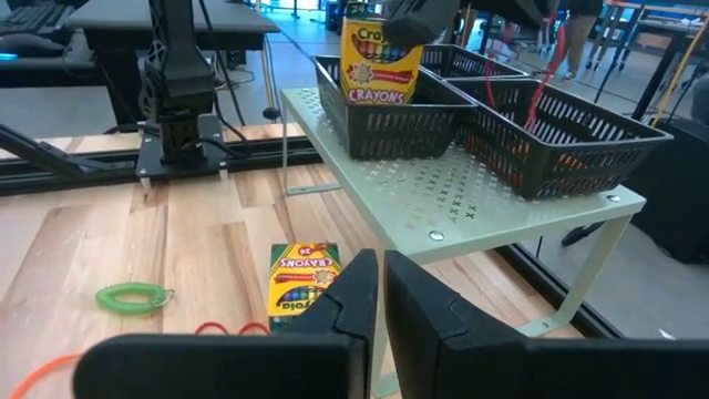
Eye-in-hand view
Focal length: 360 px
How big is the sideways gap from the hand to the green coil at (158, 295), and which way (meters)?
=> Left 0.199 m.
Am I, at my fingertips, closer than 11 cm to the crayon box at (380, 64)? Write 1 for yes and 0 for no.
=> 0
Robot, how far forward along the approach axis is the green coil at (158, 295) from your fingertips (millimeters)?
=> 199 mm.
